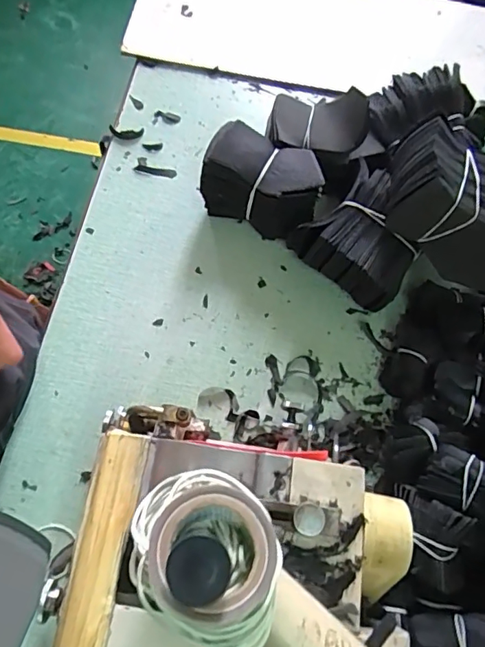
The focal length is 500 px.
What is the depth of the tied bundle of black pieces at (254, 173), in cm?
60.8
